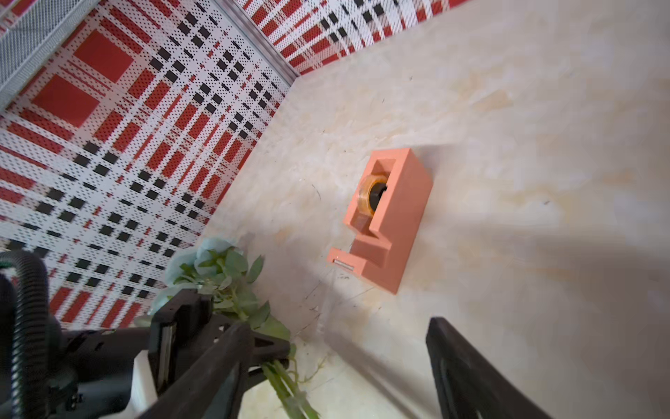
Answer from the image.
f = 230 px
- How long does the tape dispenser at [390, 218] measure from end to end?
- About 11.5 cm.
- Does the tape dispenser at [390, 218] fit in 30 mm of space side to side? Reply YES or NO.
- NO
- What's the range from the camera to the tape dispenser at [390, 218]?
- Its depth is about 20.0 cm.
